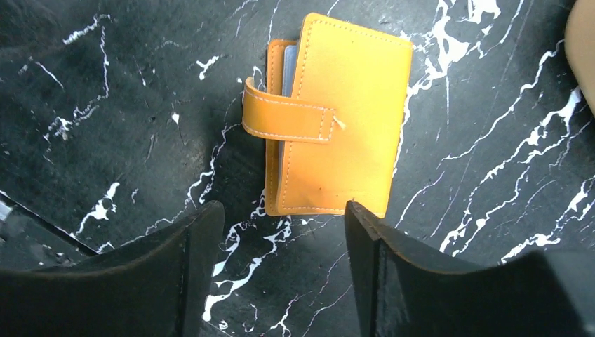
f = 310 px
**Question:** how far r the fingers from the card holder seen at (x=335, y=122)
**Answer:** 0.054 meters

